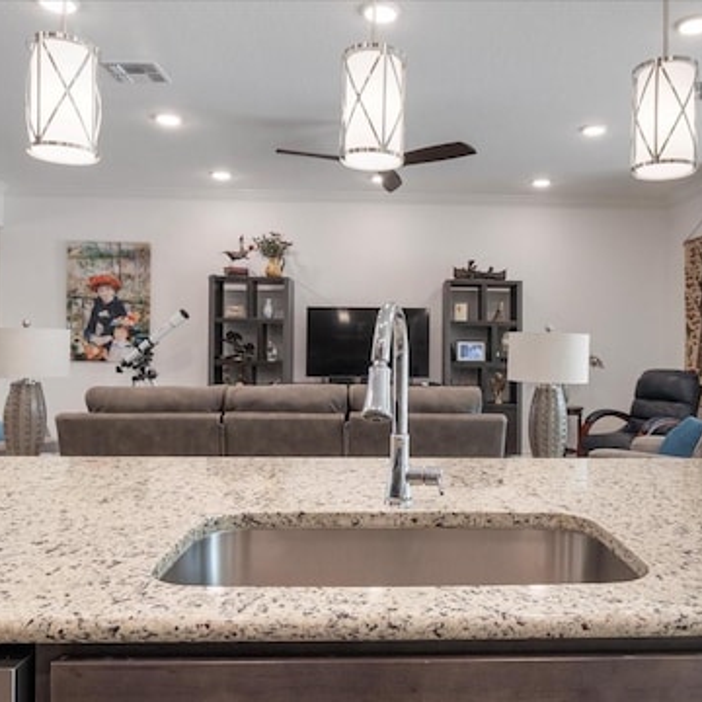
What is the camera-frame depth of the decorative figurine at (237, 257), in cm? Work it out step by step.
Edges: (242, 234), (241, 276)
Actual size across the view ≈ 37.6 cm
Size in pixels = √((242 − 241)² + (276 − 234)²) = 42 px
Focal length ≈ 670 px
Depth = focal length × actual size ÷ size in pixels = 670 × 37.6 ÷ 42 = 599.8 cm
